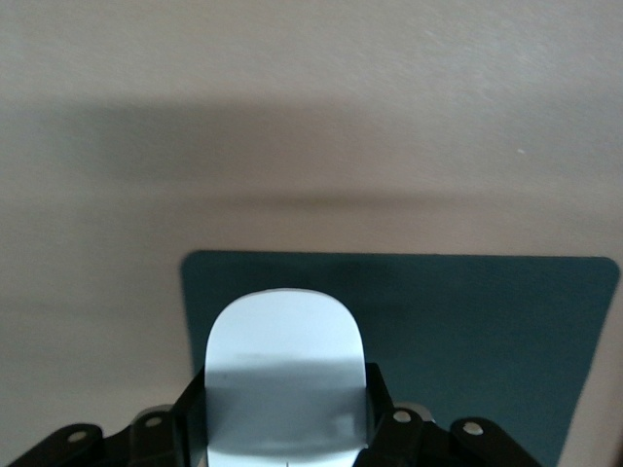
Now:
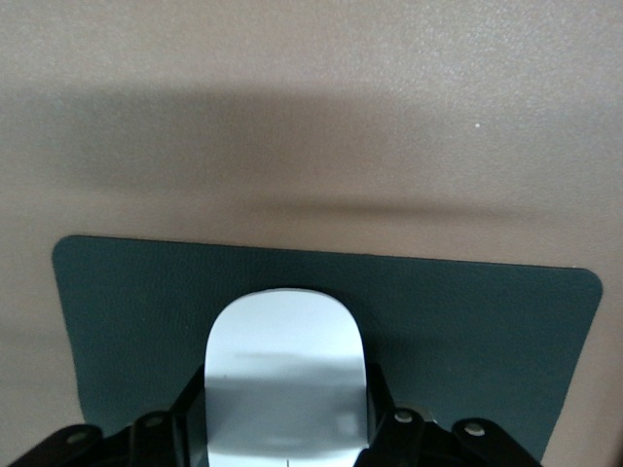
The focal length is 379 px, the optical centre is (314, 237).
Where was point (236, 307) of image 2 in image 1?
moved
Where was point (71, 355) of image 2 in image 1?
[189, 350]
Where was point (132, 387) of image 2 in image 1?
hidden
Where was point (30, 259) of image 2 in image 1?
[161, 272]
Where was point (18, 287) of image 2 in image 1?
[149, 296]
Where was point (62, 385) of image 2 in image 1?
[179, 376]
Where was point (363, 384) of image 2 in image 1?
on the gripper
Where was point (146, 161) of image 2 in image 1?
[261, 189]
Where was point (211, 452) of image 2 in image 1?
moved
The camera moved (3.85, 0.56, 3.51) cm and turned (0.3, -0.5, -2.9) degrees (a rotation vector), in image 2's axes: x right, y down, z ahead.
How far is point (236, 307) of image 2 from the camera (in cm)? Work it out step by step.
In image 1: it moved, so can't triangulate
Depth: about 14.2 cm
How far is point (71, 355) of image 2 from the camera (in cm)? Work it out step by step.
In image 1: (189, 350)
Lens distortion: small
With the camera's turn undone = (189, 350) rotated by (-0.3, 0.5, 2.9) degrees = (187, 345)
Parallax in x = 187 - 71 = 116 px
Pixels from centre = 187 - 314 = -127 px
Depth = (focal length * move right - pixels from centre * move ahead) / parallax = (379 * 3.85 - (-127) * 3.51) / 116 = (1459.15 - (-445.77)) / 116 = 1904.92 / 116 = 16.4 cm
